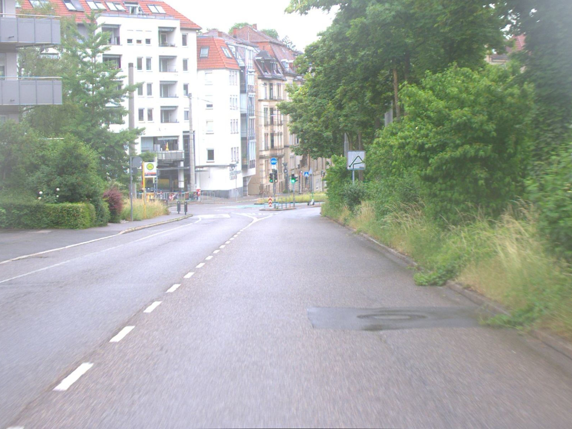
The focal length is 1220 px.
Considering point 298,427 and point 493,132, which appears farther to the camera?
point 493,132

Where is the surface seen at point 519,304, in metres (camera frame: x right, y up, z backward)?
(2.77, -1.06, -14.50)

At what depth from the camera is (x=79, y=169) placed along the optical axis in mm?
52153

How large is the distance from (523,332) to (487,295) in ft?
12.2

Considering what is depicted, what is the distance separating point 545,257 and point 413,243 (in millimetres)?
12949

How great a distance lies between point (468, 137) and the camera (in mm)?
22303

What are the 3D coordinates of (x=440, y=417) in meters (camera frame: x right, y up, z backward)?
(1.05, -1.36, -8.27)

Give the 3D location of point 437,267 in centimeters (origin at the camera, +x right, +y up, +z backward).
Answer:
(270, -94, -2179)

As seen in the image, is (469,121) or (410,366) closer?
(410,366)

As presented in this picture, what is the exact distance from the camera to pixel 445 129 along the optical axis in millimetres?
22403

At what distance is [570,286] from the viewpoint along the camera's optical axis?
14.3 m

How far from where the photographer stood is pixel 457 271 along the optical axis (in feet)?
64.0

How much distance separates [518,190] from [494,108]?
1583 millimetres

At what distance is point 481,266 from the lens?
59.4 feet

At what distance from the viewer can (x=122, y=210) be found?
6166 cm

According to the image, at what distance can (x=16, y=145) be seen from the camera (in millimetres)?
53152

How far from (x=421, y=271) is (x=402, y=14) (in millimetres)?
5718

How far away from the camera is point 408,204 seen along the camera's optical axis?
3076cm

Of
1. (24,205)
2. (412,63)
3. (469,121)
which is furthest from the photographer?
(24,205)

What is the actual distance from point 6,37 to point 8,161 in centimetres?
622

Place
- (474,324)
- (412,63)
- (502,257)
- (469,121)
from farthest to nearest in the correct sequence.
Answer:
1. (412,63)
2. (469,121)
3. (502,257)
4. (474,324)

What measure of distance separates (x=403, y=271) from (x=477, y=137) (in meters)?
2.82

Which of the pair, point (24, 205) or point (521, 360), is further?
point (24, 205)
